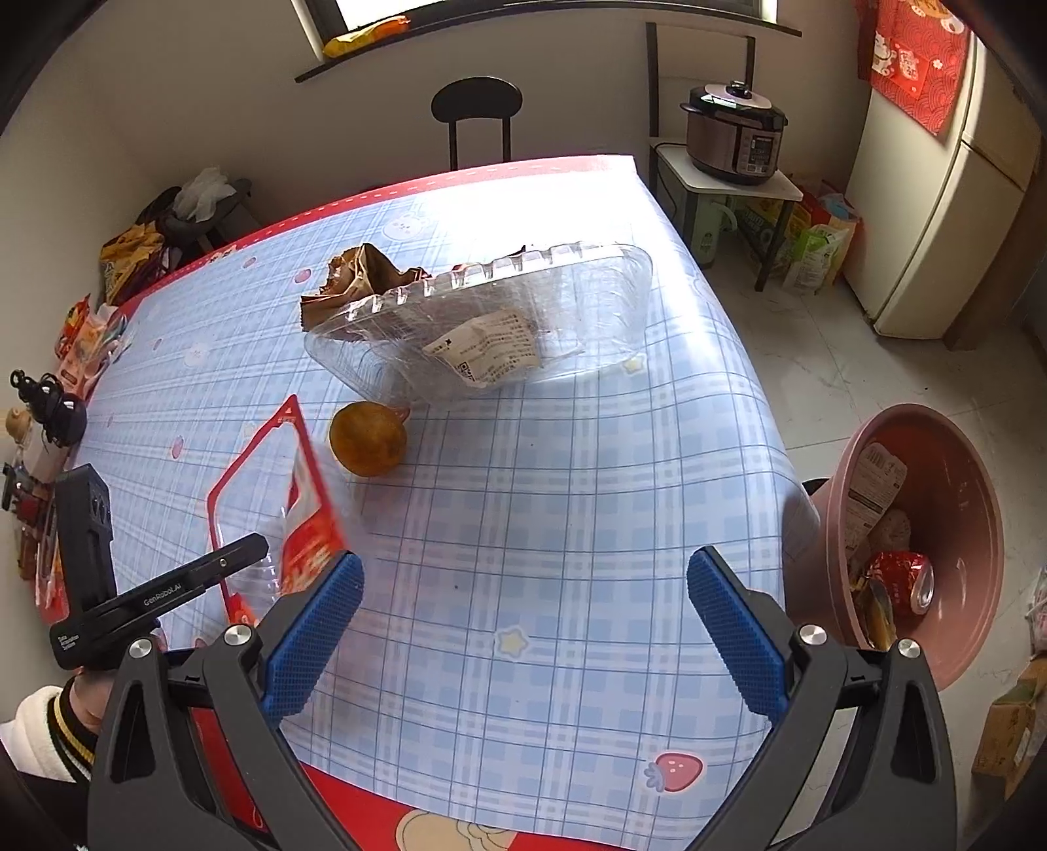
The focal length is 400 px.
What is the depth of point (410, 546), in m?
0.243
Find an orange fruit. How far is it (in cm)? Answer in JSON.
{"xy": [368, 437], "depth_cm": 23.7}
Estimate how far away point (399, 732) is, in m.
0.189
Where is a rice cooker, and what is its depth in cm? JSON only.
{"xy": [737, 135], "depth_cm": 68.7}
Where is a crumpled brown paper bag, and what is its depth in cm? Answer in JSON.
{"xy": [360, 275], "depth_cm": 21.3}
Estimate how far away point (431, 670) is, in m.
0.206
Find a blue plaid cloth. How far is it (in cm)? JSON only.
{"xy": [524, 511], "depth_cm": 24.1}
